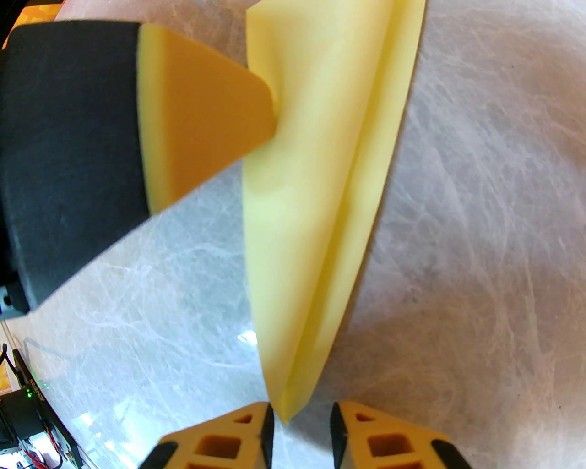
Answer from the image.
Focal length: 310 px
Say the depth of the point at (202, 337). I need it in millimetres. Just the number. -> 110
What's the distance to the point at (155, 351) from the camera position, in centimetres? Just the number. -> 12.2
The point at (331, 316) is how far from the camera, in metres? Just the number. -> 0.088
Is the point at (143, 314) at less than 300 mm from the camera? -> yes
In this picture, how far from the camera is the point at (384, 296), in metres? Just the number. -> 0.084
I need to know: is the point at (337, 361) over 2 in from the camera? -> yes
